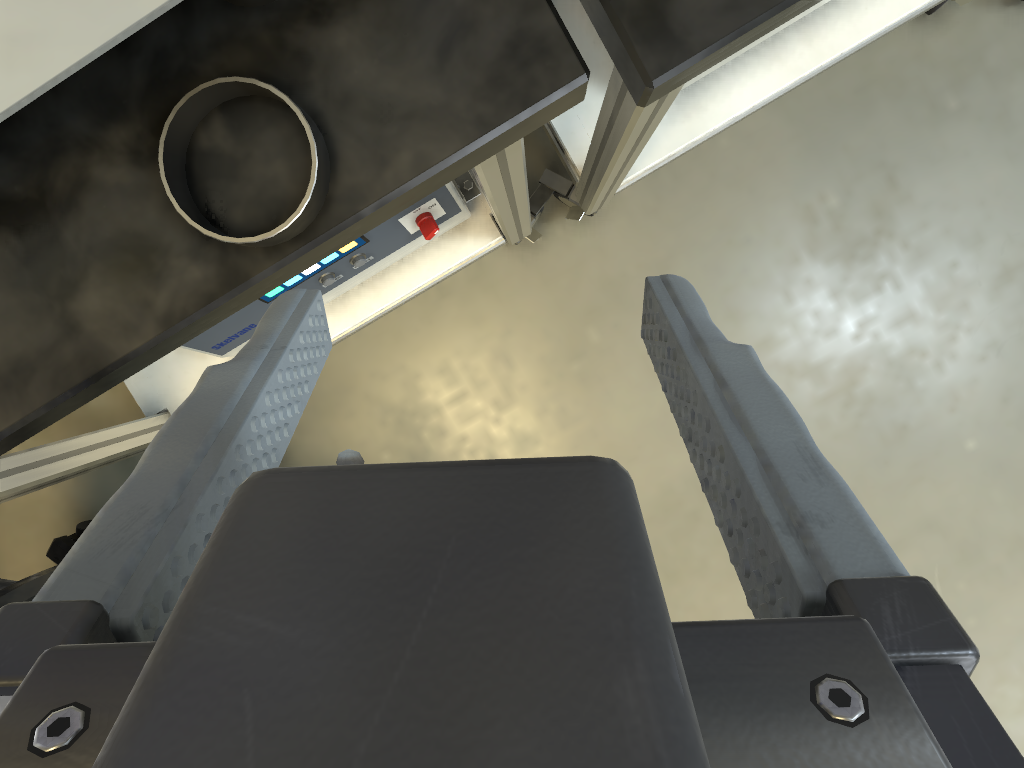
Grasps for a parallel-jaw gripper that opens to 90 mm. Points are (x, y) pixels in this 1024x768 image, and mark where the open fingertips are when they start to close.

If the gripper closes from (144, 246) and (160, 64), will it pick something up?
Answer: No

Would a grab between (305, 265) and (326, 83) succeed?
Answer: No

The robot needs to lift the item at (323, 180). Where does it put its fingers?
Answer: [[216, 249], [287, 83]]

